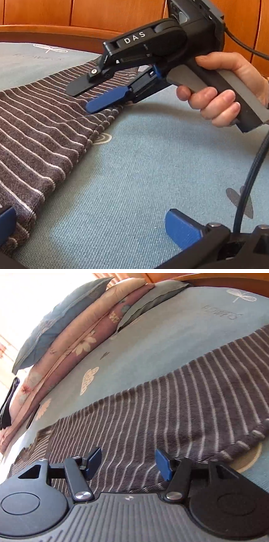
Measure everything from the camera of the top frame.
Compute the depth of the blue bedsheet at column 124, row 163 in camera coordinates. Reply in plain English. -> From the lens, the blue bedsheet at column 124, row 163 is about 20.7 cm away.
Between the point at column 118, row 176 and the point at column 85, row 245, what's closest to the camera? Reply in plain English. -> The nearer to the camera, of the point at column 118, row 176 and the point at column 85, row 245, is the point at column 85, row 245.
Distance of the point at column 114, row 70 from the lens? Reply in plain English. -> The camera is separated from the point at column 114, row 70 by 20.7 cm.
